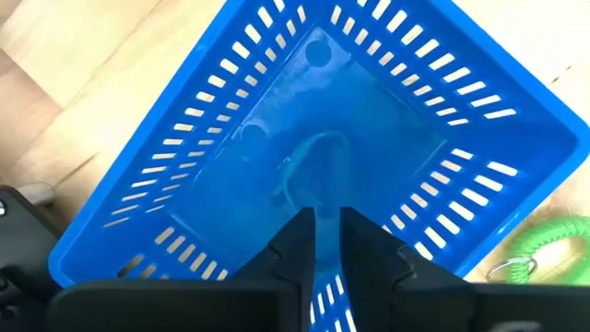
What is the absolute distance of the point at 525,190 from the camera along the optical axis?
9.6 centimetres

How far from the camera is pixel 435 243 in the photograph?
0.116 metres

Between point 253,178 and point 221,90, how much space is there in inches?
2.02

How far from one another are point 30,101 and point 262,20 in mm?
136

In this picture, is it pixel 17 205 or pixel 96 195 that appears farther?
pixel 17 205

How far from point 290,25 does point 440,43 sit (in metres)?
0.059

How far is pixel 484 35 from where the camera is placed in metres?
0.084

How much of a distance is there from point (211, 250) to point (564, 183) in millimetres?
183

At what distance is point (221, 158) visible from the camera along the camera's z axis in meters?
0.149

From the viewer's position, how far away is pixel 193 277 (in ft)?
0.467

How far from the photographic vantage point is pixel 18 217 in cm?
13.6

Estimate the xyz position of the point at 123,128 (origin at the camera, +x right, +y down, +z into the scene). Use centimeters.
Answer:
(-9.0, -2.1, 15.2)

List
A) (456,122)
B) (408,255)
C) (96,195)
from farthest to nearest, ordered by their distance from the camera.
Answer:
(456,122) > (96,195) > (408,255)

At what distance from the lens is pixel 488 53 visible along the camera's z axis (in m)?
0.085

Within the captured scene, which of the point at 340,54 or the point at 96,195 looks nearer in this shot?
the point at 96,195

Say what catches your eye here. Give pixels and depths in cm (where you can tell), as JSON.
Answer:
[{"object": "green coiled cord", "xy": [537, 234]}, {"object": "blue basket", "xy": [322, 120], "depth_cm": 14.4}]

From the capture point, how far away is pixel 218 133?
0.138 metres

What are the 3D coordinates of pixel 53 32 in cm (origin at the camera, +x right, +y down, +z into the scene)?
(-12.0, -6.7, 14.5)
